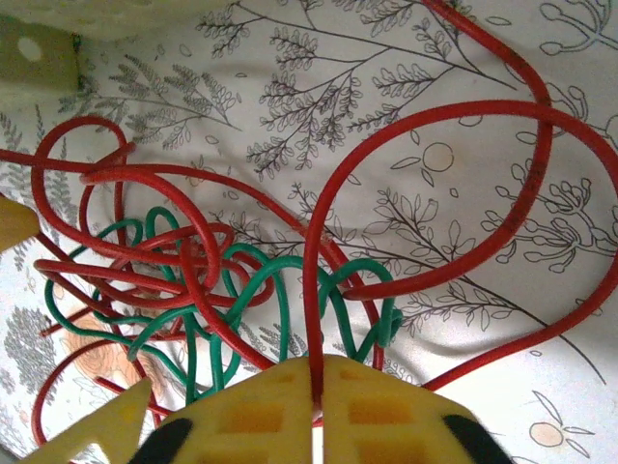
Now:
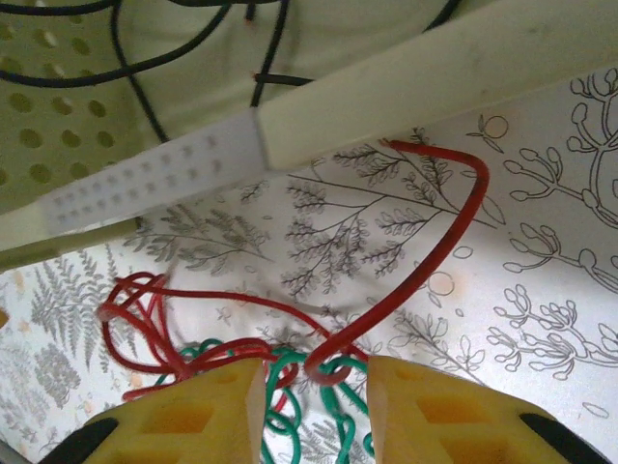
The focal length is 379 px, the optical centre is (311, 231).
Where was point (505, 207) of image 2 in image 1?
[531, 63]
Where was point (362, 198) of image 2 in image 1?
[361, 51]
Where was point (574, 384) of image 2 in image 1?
[570, 277]
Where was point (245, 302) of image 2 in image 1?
[201, 180]
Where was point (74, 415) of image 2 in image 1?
out of view
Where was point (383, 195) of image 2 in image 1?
[387, 47]
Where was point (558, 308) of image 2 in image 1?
[570, 188]
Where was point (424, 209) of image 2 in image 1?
[433, 65]
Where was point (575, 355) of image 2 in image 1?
[578, 243]
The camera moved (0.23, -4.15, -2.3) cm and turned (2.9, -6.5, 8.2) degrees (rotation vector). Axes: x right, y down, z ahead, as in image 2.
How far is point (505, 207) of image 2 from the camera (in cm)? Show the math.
Match in image 1: (531, 63)
Lens distortion: small
Corrected for the turn = (531, 63) rotated by (-2.9, 6.5, -8.2) degrees = (559, 40)
Parallax in y = 40 - 207 = -167 px
Pixels from centre = 40 - 231 = -191 px
Depth = (focal length * move down - pixels from centre * move ahead) / parallax = (379 * (-4.15) - (-191) * (-2.3)) / (-167) = (-1572.85 - 439.3) / (-167) = -2012.15 / (-167) = 12.0 cm
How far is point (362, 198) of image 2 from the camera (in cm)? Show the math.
Match in image 1: (361, 51)
Lens distortion: small
Corrected for the turn = (361, 51) rotated by (-2.9, 6.5, -8.2) degrees = (379, 63)
Parallax in y = 63 - 198 = -135 px
Pixels from centre = 63 - 231 = -168 px
Depth = (focal length * move down - pixels from centre * move ahead) / parallax = (379 * (-4.15) - (-168) * (-2.3)) / (-135) = (-1572.85 - 386.4) / (-135) = -1959.25 / (-135) = 14.5 cm
